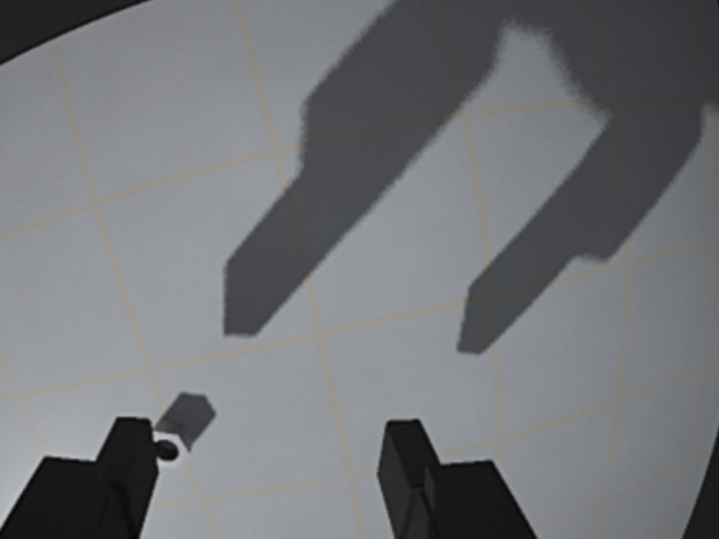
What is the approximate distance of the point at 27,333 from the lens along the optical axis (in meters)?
0.11

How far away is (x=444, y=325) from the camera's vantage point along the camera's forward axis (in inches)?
5.15

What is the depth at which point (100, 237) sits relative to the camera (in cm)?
11.1

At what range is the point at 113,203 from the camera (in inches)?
4.31

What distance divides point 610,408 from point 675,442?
53mm

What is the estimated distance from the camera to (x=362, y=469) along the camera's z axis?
0.14 meters

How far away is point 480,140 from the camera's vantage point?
4.73 inches

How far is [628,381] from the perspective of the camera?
0.482 feet

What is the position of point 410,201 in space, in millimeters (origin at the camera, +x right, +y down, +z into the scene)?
(13, -18, 121)

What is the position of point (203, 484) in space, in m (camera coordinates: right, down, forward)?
(-0.049, 0.070, 0.133)

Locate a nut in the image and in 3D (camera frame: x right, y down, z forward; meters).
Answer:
[171,453], at (-0.057, 0.057, 0.126)

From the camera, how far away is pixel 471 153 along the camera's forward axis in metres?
0.12
